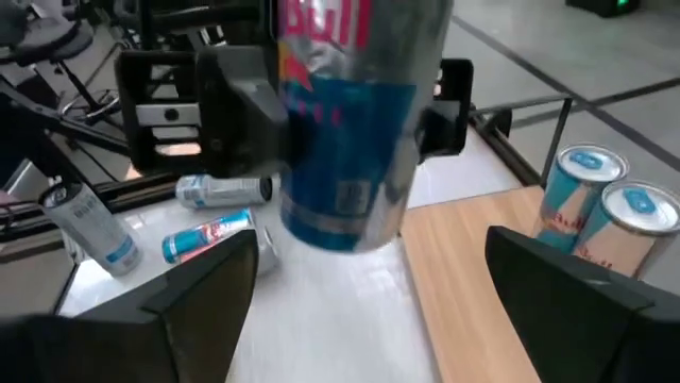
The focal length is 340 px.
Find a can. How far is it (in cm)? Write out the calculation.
Location: (71, 205)
Opposite edges: (51, 186), (135, 265)
Size in the image = √((135 − 51)² + (265 − 186)²) = 115 px
Actual size ≈ 15.9 cm
Distance = focal length × actual size ÷ size in the image = 340 × 15.9 ÷ 115 = 47.0 cm
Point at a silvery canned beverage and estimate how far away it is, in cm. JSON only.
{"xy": [631, 228], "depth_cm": 24.9}
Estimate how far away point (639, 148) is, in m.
1.648
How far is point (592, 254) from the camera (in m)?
0.287
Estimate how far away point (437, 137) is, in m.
0.147
